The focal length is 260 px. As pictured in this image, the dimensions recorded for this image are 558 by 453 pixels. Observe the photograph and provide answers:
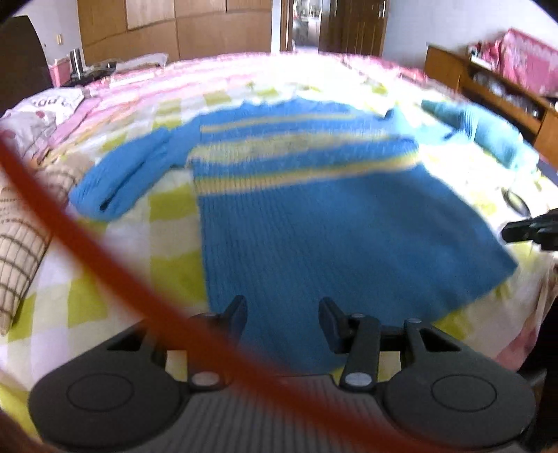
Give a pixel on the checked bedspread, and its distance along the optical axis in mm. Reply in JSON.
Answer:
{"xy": [114, 304], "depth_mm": 188}

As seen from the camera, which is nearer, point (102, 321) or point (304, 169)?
point (102, 321)

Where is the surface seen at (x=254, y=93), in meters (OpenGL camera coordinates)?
(-0.062, 0.345, -0.531)

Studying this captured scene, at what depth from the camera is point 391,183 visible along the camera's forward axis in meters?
0.306

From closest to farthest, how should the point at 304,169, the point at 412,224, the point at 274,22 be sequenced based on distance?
the point at 412,224, the point at 304,169, the point at 274,22

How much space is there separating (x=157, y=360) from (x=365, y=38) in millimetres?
3095

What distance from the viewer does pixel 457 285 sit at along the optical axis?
21.2 cm

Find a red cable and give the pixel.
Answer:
(103, 254)

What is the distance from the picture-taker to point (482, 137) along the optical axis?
1.448 ft

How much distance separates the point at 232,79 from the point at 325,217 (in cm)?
64.1

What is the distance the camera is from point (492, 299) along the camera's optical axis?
8.01 inches

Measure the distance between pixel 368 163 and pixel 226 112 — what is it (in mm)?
264

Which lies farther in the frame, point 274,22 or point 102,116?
point 274,22

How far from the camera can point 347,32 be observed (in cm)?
225.7

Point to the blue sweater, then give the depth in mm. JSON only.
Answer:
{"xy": [314, 216], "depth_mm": 260}

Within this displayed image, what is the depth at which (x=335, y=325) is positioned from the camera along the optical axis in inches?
4.14

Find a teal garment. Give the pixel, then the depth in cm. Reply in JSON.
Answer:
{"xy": [488, 132], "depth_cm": 43.0}

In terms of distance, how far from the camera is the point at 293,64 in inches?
33.10

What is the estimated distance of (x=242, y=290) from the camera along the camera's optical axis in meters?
0.207

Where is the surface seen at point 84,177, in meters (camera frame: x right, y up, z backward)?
(-0.256, 0.083, -0.258)

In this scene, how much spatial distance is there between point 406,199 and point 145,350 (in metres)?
0.305
